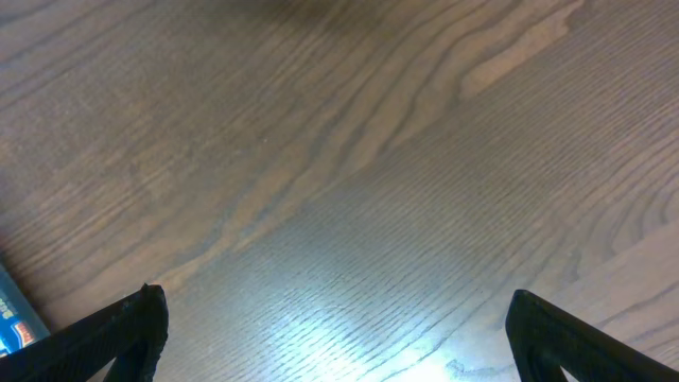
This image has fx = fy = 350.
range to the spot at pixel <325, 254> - 283 millimeters.
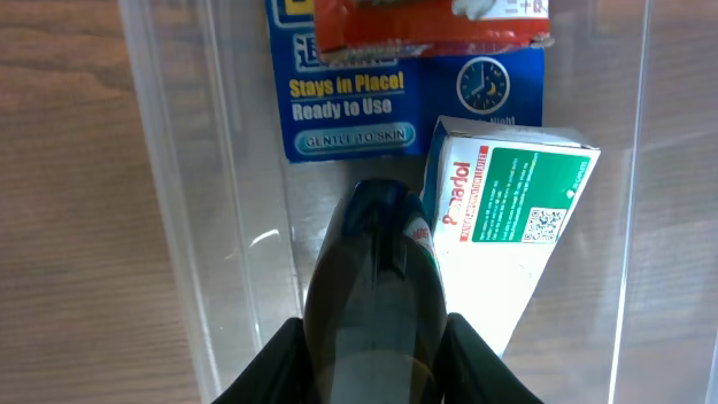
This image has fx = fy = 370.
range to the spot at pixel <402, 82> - 136 millimeters.
